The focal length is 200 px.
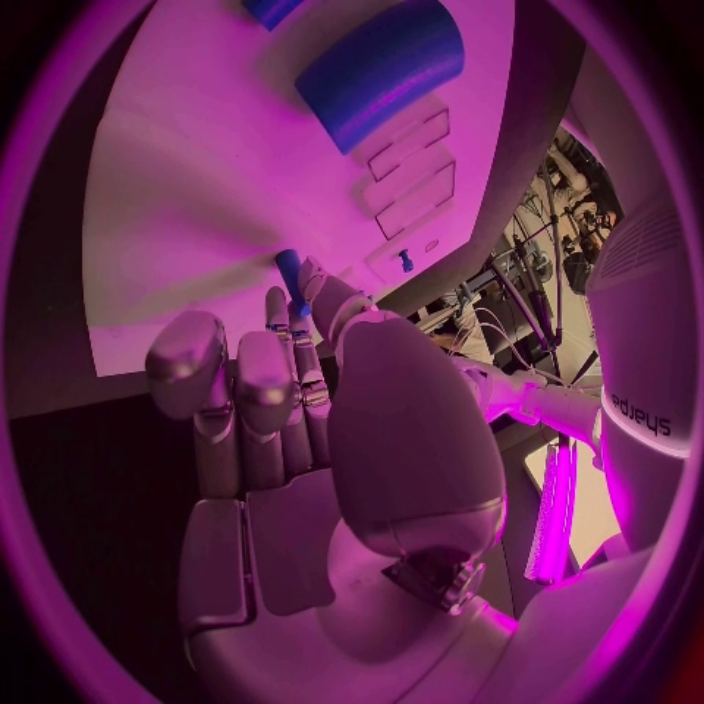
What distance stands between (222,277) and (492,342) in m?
1.686

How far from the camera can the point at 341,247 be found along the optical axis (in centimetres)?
17.0

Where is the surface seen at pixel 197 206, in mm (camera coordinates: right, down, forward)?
(-77, -60, 73)

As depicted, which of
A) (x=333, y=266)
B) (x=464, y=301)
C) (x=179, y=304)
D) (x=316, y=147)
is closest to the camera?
(x=316, y=147)

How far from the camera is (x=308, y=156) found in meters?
0.083

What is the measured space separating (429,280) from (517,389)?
30.2 cm

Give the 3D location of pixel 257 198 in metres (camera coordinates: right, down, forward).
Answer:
(-0.050, -0.068, 0.091)

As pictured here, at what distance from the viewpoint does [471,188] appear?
0.516ft

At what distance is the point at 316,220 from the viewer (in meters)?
0.128

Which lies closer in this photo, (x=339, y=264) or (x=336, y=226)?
(x=336, y=226)

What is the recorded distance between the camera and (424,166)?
0.098m

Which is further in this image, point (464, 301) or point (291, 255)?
point (464, 301)

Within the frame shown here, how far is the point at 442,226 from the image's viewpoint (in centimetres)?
20.3

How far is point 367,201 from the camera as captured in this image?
123mm

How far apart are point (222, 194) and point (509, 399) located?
532mm

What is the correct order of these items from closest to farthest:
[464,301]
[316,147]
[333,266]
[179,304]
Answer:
[316,147], [179,304], [333,266], [464,301]

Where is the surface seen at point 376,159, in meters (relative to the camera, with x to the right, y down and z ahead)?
(0.016, -0.085, 0.088)

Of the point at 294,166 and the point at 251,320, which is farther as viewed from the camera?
the point at 251,320

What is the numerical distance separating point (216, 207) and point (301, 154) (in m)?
0.050

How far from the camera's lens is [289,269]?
12.7 cm

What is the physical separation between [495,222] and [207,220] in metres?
0.410

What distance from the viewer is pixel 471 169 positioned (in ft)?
0.431

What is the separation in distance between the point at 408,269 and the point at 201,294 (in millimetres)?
207
